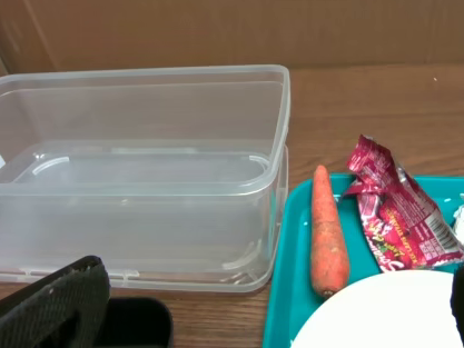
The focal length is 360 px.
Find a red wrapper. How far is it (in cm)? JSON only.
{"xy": [412, 241], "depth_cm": 27.6}
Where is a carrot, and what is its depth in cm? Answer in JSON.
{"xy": [328, 249], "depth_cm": 26.2}
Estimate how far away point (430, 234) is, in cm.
26.9
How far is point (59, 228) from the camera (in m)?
0.260
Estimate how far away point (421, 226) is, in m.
0.275
